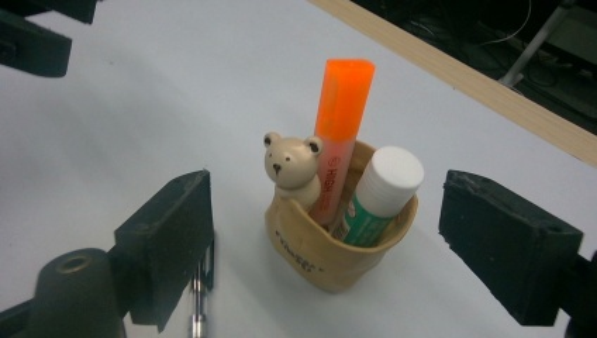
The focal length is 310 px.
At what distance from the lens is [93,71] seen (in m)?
0.32

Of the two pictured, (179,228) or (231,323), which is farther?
(231,323)

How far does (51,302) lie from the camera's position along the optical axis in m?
0.05

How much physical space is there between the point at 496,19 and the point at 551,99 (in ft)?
1.54

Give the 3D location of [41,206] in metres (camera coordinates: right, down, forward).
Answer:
(-0.190, 0.028, 0.224)

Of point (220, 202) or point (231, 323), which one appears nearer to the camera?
point (231, 323)

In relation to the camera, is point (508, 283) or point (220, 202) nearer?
point (508, 283)

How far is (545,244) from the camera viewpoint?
0.06 m

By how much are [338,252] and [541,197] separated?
9.14 inches

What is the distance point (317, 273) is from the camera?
18.3cm

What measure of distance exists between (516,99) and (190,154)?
15.98 inches

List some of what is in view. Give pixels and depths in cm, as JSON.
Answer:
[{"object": "glue stick", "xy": [380, 192], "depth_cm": 14.0}, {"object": "bear-topped pen", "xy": [292, 165], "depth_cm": 14.3}, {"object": "orange highlighter", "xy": [341, 134], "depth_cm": 16.2}, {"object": "tan pen pouch", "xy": [338, 249], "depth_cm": 15.1}]

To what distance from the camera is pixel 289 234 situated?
0.574 ft

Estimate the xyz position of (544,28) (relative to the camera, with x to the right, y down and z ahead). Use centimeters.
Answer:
(99.0, -56.1, 122.1)

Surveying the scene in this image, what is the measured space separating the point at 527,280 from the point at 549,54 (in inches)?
82.15

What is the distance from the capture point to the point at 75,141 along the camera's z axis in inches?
10.35

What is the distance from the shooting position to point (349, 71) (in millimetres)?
143

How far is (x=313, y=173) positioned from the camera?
5.89 inches
